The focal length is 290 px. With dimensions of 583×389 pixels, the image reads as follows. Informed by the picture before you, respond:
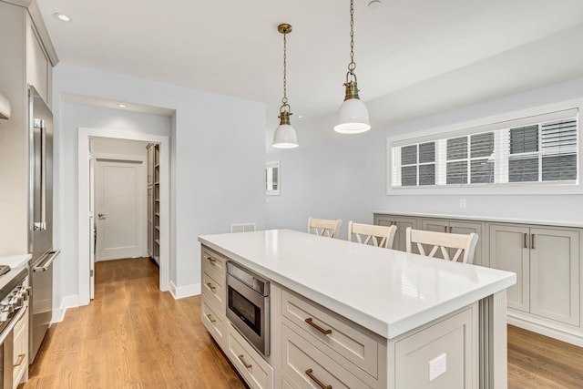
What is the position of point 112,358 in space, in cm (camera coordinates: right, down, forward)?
(-140, 128, 229)

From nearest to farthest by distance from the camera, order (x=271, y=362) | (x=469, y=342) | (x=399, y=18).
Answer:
(x=469, y=342), (x=271, y=362), (x=399, y=18)

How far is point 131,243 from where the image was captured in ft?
18.7

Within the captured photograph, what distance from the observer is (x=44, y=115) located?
7.53 feet

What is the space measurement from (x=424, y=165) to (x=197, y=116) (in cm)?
317

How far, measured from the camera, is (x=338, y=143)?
5.56 meters

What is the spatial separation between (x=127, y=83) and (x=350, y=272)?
3.36 metres

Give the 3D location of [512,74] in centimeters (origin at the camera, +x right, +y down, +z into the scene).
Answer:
(217, -118, 287)

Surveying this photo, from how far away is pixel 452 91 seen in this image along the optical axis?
336cm

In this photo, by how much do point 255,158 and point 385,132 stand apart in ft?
6.77

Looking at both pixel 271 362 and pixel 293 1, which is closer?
pixel 271 362

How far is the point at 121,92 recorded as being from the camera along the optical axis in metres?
3.34

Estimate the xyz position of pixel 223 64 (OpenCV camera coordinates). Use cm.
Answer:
(-71, -137, 307)

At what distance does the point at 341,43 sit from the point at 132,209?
16.3 feet

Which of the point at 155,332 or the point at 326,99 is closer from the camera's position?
the point at 155,332

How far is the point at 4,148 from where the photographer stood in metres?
1.90

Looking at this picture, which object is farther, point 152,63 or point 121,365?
point 152,63

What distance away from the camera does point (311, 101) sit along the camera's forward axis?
4273mm

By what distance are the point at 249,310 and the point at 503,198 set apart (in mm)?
3056

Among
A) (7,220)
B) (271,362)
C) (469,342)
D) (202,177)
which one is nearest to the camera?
(469,342)

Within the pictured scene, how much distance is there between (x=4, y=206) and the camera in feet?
6.21

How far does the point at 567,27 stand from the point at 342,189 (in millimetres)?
3581

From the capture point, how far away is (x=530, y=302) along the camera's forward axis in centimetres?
270
